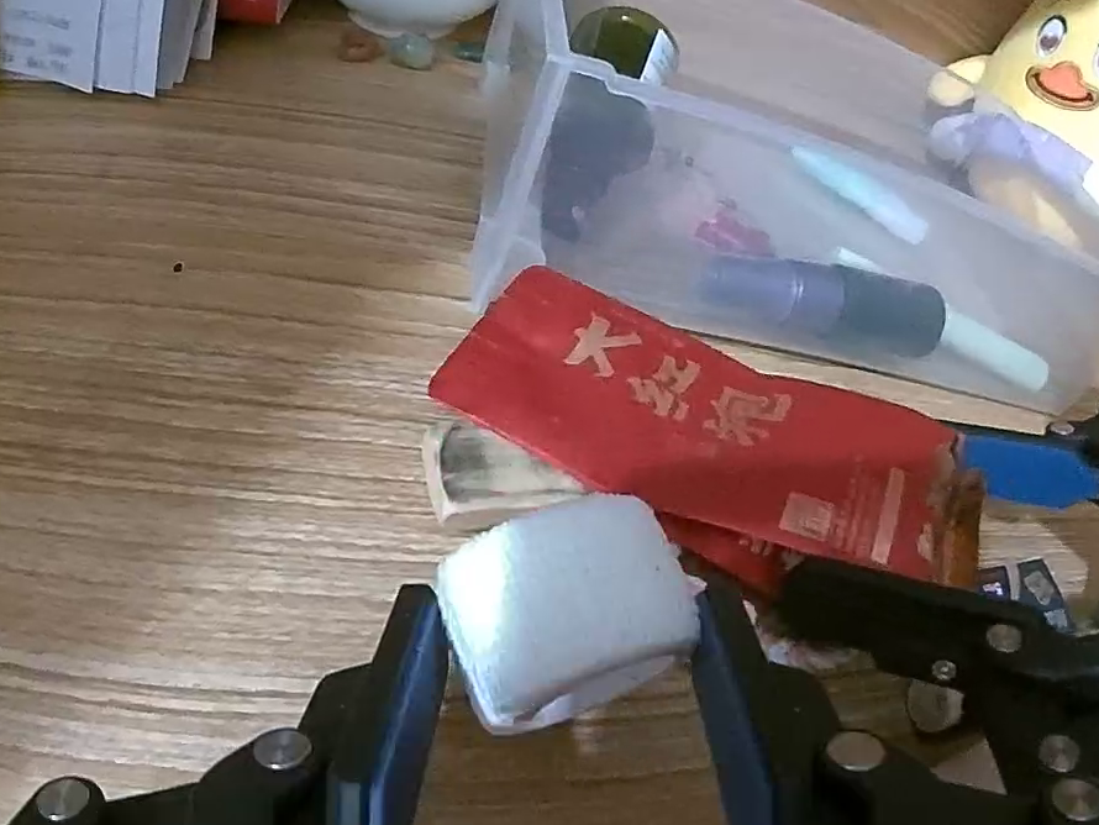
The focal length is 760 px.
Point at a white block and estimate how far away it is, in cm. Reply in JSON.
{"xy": [561, 607], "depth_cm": 10.2}
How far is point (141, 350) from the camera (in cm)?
16.4
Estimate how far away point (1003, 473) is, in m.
0.17
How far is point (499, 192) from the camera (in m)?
0.19
